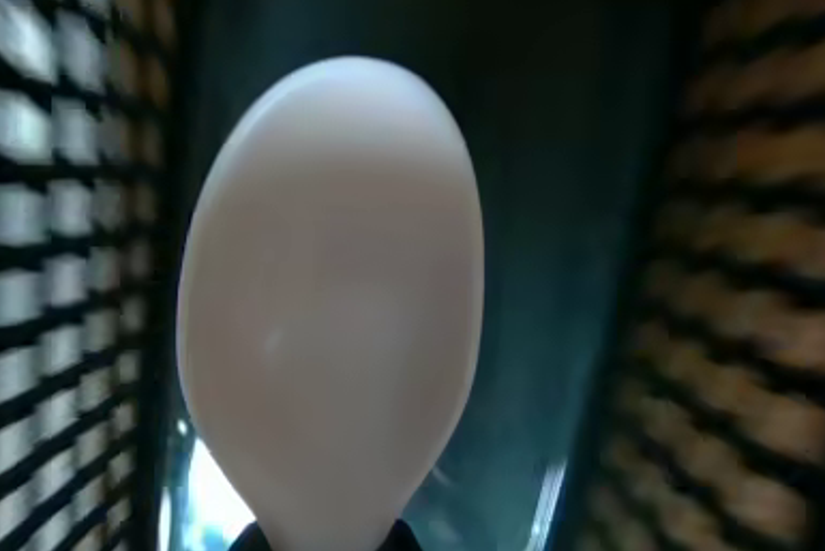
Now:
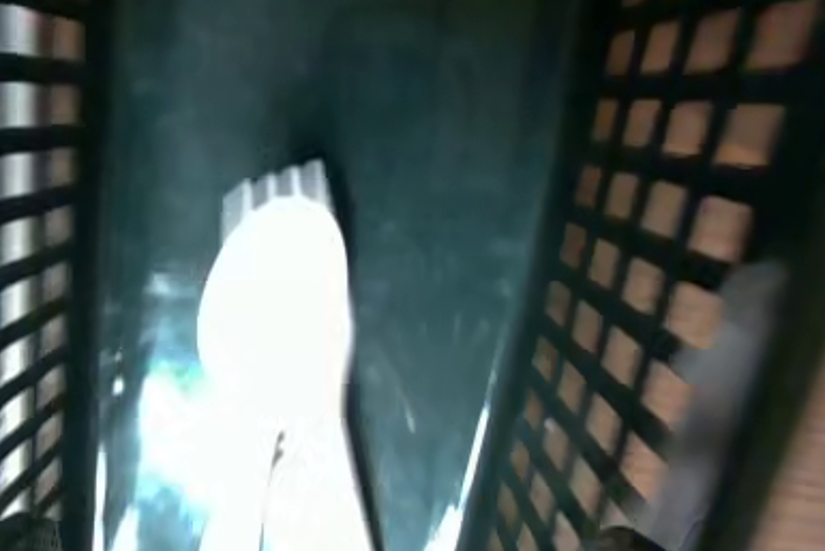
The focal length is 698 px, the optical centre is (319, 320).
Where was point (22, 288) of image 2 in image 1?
[105, 250]
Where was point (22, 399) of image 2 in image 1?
[98, 372]
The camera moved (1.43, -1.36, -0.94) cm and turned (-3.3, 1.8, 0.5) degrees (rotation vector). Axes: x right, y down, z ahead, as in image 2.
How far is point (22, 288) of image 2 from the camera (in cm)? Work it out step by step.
In image 1: (105, 250)
Lens distortion: small
Without the rotation = (105, 250) rotated by (3.3, -1.8, -0.5) degrees = (78, 210)
Shift in y = 210 − 288 = -78 px
Pixels from centre = 210 − 320 = -110 px
Depth = (focal length × move down − pixels from centre × move ahead) ÷ shift = (698 × (-1.36) − (-110) × (-0.94)) ÷ (-78) = (-949.28 − 103.4) ÷ (-78) = -1052.68 ÷ (-78) = 13.5 cm
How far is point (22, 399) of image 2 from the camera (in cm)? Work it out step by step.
In image 1: (98, 372)
Lens distortion: small
Without the rotation = (98, 372) rotated by (3.3, -1.8, -0.5) degrees = (75, 334)
Shift in y = 334 − 399 = -65 px
Pixels from centre = 334 − 320 = 14 px
Depth = (focal length × move down − pixels from centre × move ahead) ÷ shift = (698 × (-1.36) − 14 × (-0.94)) ÷ (-65) = (-949.28 − (-13.16)) ÷ (-65) = -936.12 ÷ (-65) = 14.4 cm
